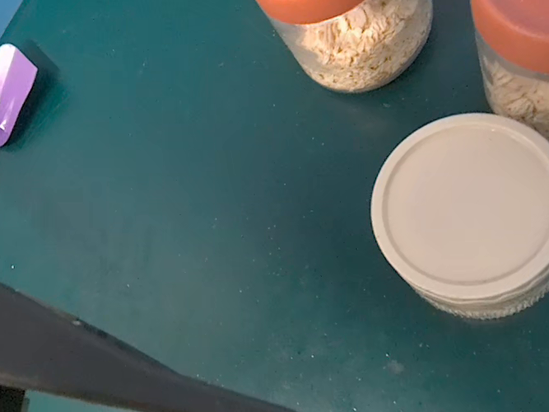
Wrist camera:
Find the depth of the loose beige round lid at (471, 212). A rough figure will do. The camera is 0.27 m from the loose beige round lid at (471, 212).
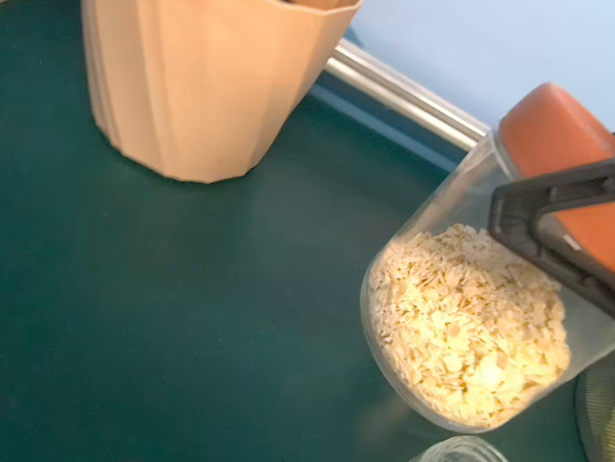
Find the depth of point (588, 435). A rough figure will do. The camera is 0.40 m from point (588, 435).
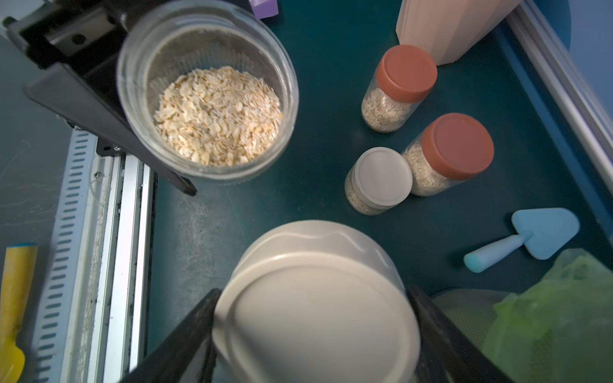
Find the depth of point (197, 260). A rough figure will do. The camera is 0.32 m from point (197, 260).
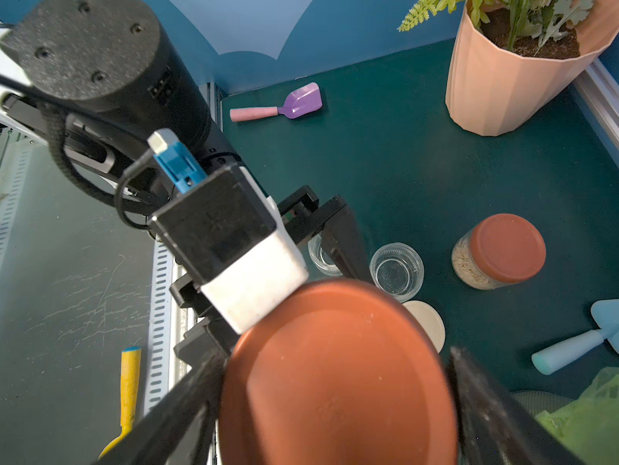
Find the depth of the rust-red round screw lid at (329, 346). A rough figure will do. The camera is 0.08 m from the rust-red round screw lid at (329, 346).
